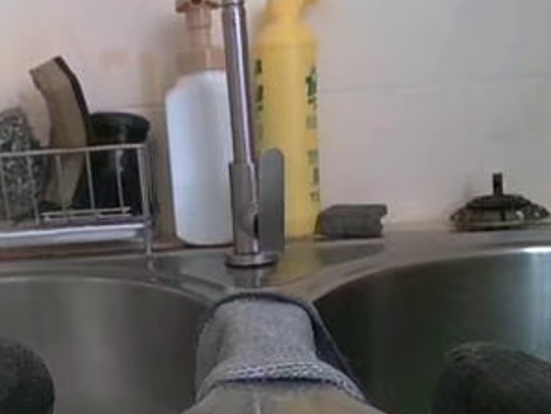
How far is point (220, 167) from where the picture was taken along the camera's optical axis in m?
0.585

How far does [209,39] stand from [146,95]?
0.257 ft

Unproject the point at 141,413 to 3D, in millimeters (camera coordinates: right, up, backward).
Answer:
(-95, -147, -519)

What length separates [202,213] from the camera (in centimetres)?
59.4

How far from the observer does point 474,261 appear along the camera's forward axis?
56.6 cm

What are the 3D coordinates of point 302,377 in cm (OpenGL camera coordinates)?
(1.2, -7.6, -33.0)

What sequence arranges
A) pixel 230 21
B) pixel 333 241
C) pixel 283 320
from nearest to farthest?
pixel 283 320 → pixel 230 21 → pixel 333 241

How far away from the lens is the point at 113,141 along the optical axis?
23.29 inches

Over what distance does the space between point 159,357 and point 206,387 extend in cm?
18.7

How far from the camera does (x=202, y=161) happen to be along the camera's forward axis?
1.928ft

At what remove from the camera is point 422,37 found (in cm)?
64.3

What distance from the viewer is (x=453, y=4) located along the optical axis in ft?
2.103

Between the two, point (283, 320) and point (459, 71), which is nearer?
point (283, 320)

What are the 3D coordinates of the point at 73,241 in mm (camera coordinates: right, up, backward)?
(-159, -27, -579)

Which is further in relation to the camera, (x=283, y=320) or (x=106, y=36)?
(x=106, y=36)

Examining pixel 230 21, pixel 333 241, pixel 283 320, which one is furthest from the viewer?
pixel 333 241

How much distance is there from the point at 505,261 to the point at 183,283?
237mm

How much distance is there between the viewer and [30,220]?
588 millimetres

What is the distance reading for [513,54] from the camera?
651 millimetres

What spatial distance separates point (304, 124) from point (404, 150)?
97 mm

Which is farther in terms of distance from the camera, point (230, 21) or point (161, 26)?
point (161, 26)

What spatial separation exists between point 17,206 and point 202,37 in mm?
197

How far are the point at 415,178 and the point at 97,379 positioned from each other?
0.315 m
